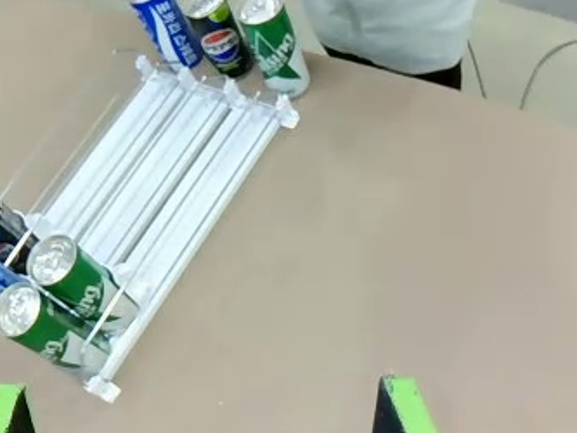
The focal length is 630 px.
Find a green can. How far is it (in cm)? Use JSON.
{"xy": [58, 267], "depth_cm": 54.3}
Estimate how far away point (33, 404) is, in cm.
64.2
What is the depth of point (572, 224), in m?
0.538
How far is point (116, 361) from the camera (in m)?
0.625
